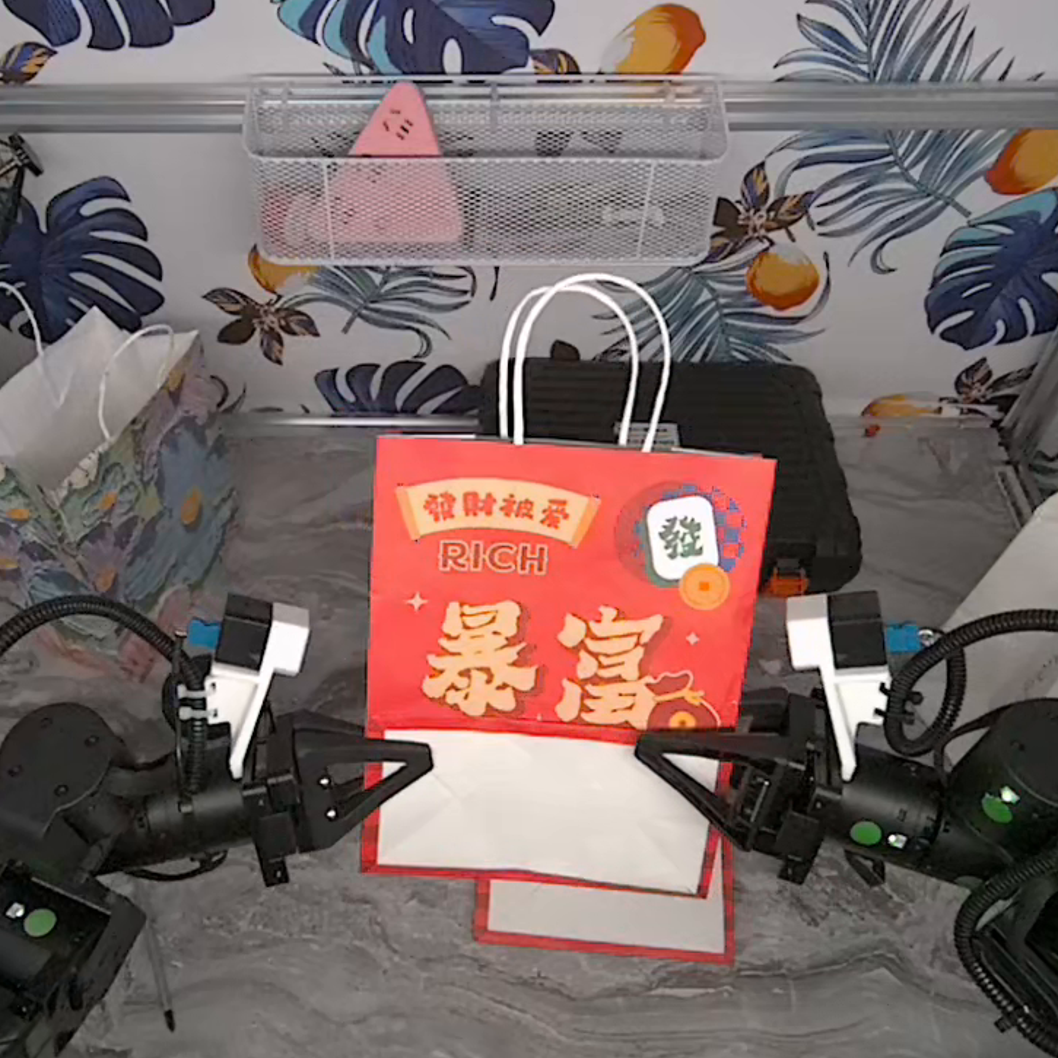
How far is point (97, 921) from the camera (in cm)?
56.7
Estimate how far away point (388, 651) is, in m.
0.603
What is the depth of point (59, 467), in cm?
84.6
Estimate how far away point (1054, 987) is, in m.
0.521
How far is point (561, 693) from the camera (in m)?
0.616
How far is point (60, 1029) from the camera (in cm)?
55.2
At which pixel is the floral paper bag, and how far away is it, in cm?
(101, 448), 85.7 cm
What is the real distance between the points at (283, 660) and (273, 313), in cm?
68.2
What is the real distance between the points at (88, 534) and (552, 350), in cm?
56.9
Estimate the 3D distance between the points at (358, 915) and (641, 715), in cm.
39.4
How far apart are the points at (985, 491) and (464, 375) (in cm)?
58.6
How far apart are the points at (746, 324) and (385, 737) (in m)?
0.751
